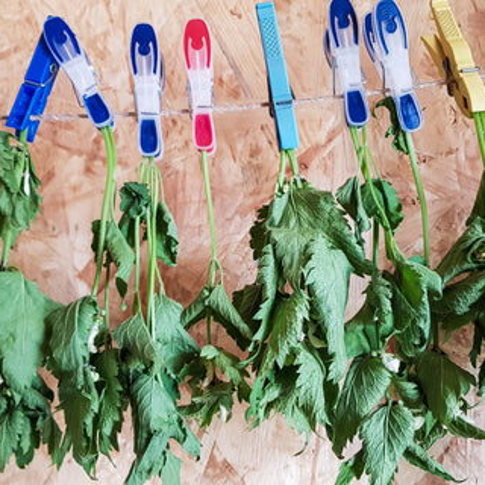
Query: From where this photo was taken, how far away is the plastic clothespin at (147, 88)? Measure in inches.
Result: about 22.7 in
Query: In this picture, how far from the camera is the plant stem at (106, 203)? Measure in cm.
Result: about 57.5 cm
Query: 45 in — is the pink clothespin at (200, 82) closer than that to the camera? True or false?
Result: true
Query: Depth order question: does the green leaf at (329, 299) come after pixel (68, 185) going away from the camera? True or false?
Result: false
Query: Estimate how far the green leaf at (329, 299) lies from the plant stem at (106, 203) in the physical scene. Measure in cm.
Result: about 13.7 cm
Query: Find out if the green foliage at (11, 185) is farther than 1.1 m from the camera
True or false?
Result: false
